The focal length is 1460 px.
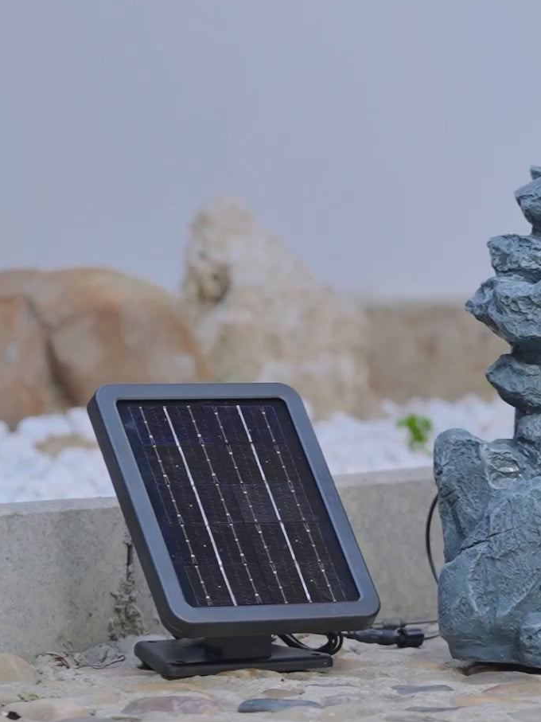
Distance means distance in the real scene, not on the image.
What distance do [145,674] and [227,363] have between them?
93.4 inches

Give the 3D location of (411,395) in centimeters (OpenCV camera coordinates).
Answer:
(55, 13, 567)

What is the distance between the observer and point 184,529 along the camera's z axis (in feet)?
8.90

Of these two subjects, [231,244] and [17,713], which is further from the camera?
[231,244]

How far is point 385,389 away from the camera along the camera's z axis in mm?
5660

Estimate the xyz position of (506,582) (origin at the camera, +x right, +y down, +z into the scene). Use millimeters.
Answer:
(426, 400, 2628)

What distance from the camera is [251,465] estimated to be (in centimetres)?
287

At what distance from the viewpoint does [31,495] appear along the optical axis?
11.2 ft

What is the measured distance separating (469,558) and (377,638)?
19.0 inches

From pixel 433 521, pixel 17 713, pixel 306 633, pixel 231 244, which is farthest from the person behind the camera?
pixel 231 244

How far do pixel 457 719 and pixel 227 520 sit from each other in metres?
0.67

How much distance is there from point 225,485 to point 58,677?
18.7 inches

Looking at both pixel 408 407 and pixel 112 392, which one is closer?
pixel 112 392

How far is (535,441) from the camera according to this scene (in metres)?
2.78

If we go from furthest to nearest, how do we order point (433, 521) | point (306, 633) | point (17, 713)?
1. point (433, 521)
2. point (306, 633)
3. point (17, 713)

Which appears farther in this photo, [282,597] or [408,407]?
[408,407]

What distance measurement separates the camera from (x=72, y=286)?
4.59 meters

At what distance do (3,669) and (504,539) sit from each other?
0.94 meters

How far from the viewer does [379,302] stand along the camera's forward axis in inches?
216

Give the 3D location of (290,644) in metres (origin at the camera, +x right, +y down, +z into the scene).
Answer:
(0.04, 0.55, 2.85)

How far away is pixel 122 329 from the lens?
4548 millimetres

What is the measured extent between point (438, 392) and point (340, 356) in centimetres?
68

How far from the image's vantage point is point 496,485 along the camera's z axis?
273 centimetres
